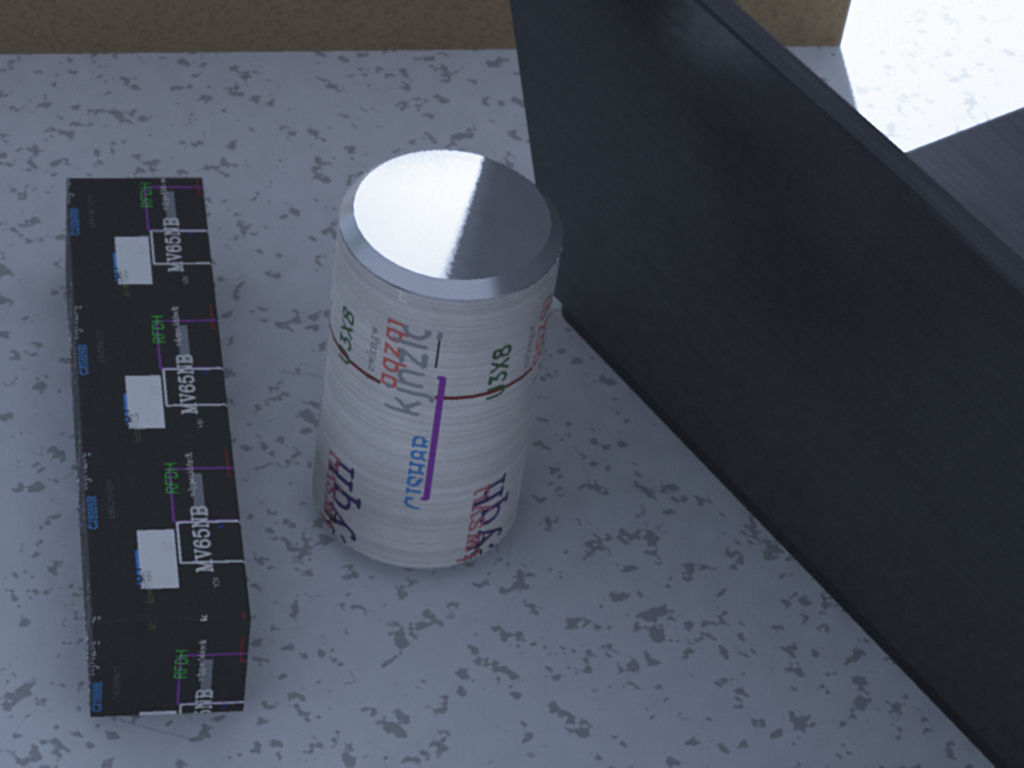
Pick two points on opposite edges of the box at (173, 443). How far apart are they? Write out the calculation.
True span ≈ 4.7 cm
Endpoints: (75, 449), (230, 440)
Span in pixels = √((230 - 75)² + (449 - 440)²) = 155 px
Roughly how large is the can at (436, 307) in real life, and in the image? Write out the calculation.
True span ≈ 13.3 cm
Endpoints: (394, 565), (463, 152)
Span in pixels = √((463 - 394)² + (565 - 152)²) = 419 px
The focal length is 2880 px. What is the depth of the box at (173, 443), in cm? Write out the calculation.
Distance from the camera = focal length · true span / span in pixels = 2880 · 4.7 / 155 = 87.3 cm
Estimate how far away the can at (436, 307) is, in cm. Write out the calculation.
Distance from the camera = focal length · true span / span in pixels = 2880 · 13.3 / 419 = 91.4 cm
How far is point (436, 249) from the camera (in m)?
0.829
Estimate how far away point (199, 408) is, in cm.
88.3
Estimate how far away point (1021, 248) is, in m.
1.035
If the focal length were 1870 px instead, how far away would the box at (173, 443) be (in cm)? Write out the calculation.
Distance from the camera = focal length · true span / span in pixels = 1870 · 4.7 / 155 = 56.7 cm
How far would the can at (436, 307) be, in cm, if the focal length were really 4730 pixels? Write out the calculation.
Distance from the camera = focal length · true span / span in pixels = 4730 · 13.3 / 419 = 150.1 cm
